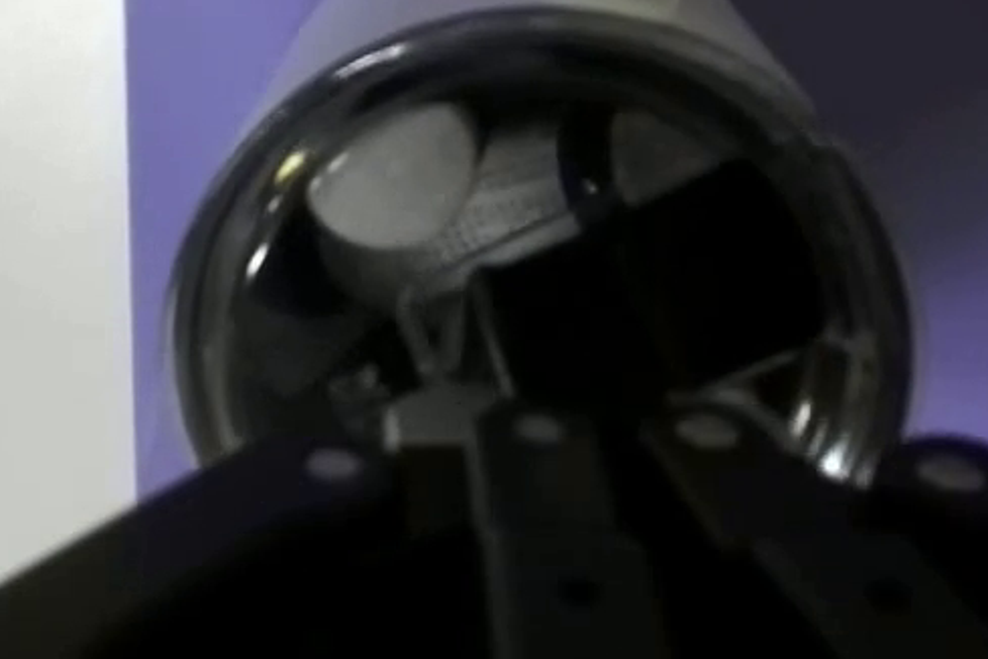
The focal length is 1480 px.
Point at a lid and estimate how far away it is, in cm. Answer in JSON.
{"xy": [540, 211], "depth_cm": 17.3}
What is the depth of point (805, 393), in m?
0.168
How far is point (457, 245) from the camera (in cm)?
17.5
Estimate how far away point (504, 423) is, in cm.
12.7
